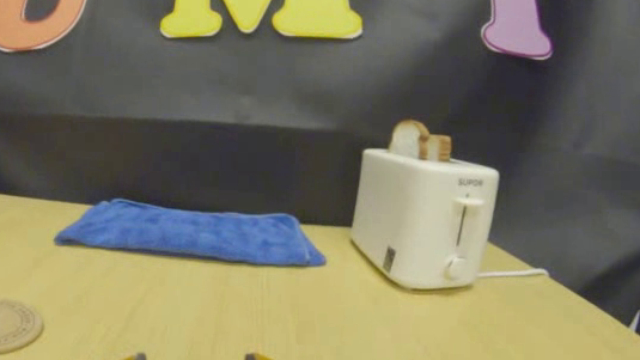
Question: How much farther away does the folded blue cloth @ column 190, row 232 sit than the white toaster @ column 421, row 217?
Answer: 6.6 cm

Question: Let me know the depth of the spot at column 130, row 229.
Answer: 47.0 cm

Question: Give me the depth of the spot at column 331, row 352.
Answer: 29.2 cm

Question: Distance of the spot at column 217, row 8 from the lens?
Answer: 60.4 cm

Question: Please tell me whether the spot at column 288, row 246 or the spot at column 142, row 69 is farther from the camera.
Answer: The spot at column 142, row 69

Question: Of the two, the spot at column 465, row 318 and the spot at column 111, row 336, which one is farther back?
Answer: The spot at column 465, row 318

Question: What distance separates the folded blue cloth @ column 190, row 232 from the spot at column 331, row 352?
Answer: 28.8 cm

